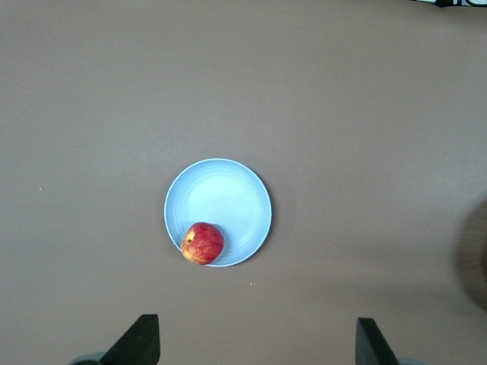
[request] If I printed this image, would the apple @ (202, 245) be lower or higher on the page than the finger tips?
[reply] higher
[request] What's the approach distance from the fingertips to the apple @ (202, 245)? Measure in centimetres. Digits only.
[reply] 41.2
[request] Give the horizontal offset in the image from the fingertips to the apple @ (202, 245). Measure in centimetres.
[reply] left 12.3
